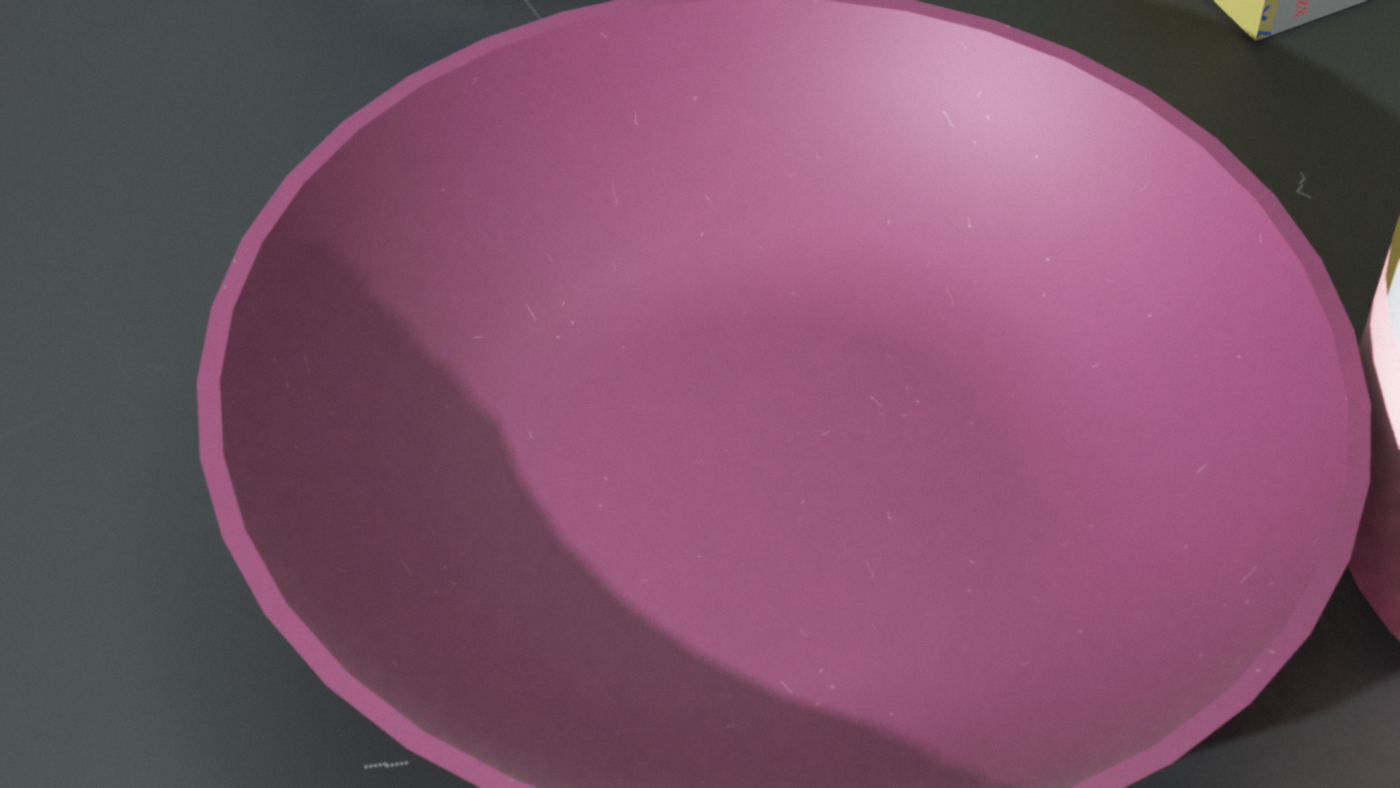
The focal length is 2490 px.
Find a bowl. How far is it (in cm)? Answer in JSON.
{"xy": [783, 408], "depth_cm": 36.7}
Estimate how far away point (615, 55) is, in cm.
38.4
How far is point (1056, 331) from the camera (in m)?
0.37
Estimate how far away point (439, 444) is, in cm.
35.8
